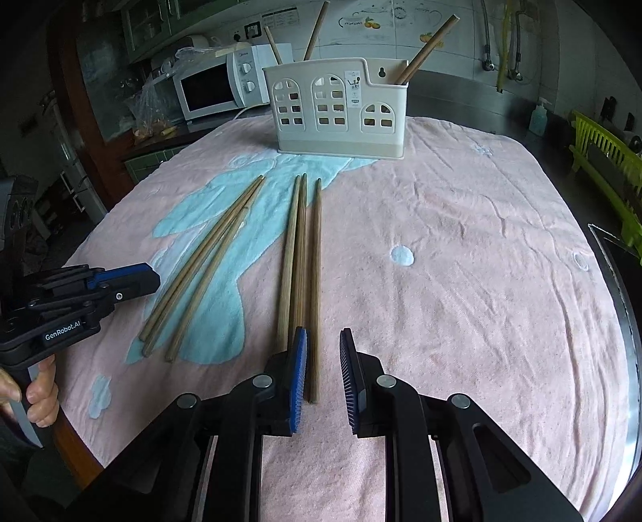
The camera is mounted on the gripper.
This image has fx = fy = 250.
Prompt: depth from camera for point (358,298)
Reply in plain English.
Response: The depth of point (358,298) is 6.8 in.

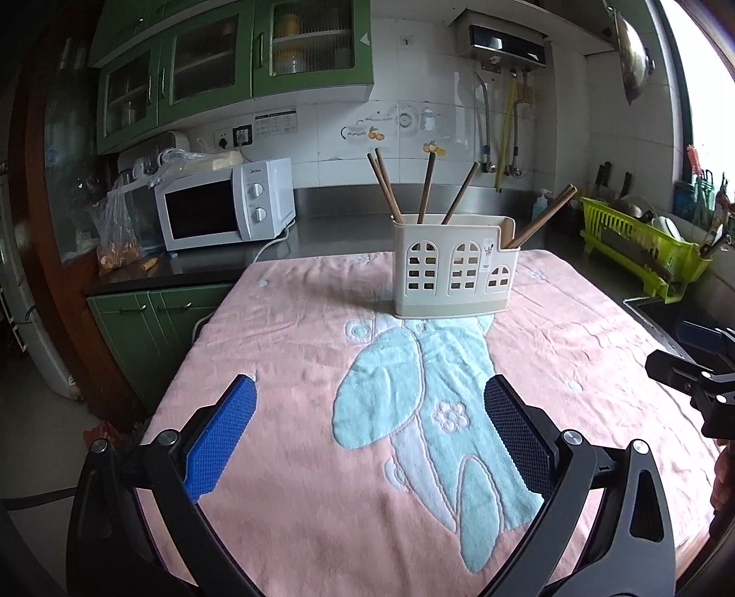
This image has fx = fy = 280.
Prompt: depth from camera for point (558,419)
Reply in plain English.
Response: The depth of point (558,419) is 9.3 in.

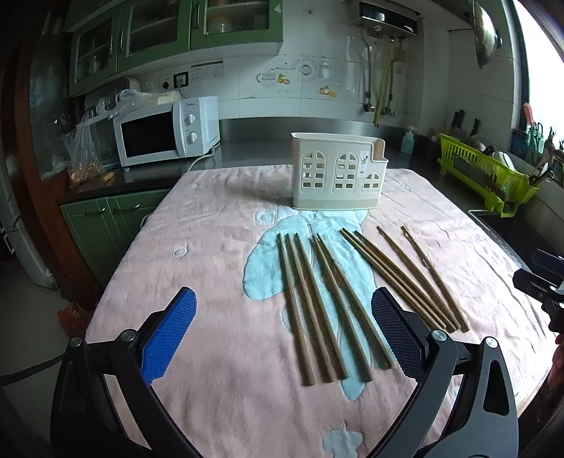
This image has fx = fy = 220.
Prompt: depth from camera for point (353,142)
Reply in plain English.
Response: The depth of point (353,142) is 13.9 in.

